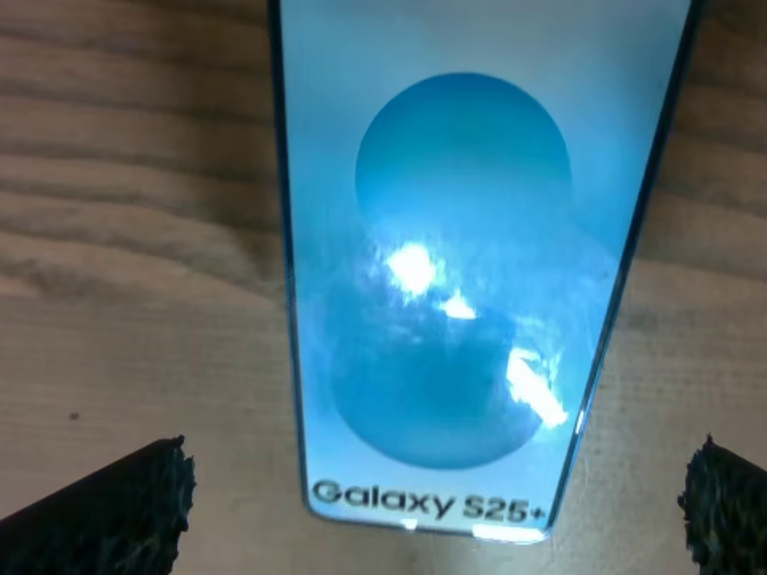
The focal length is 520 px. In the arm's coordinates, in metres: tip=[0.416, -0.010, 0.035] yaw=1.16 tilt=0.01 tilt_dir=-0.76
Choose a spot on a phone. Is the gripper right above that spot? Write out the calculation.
Phone: at (475, 111)
Going straight down, the gripper lands at: (438, 367)
Error right in the picture ≈ 0.006 m
Error up in the picture ≈ 0.058 m
Picture right, in the arm's axes = (cos(yaw), sin(yaw)) = (cos(1.16), sin(1.16)) = (0.399, 0.917)
Picture up, in the arm's axes = (-sin(yaw), cos(yaw)) = (-0.917, 0.399)
Move = error right × picture right + error up × picture up = 0.006 × (0.399, 0.917) + 0.058 × (-0.917, 0.399) = (-0.051, 0.029) m
Goal = tip + move = (0.416, -0.010) + (-0.051, 0.029) = (0.365, 0.019) m
Length of the move = √((-0.051)² + 0.029²) = 0.059 m
Lined up (within 0.02 m)? 0.059 ≥ 0.02, so no
